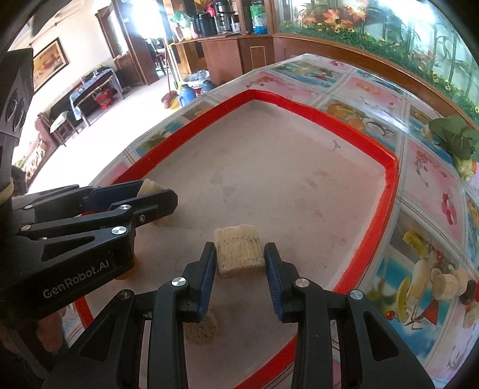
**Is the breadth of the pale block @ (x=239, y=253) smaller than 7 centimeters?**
yes

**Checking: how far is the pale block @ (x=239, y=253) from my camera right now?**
Depth: 10.1 centimeters.

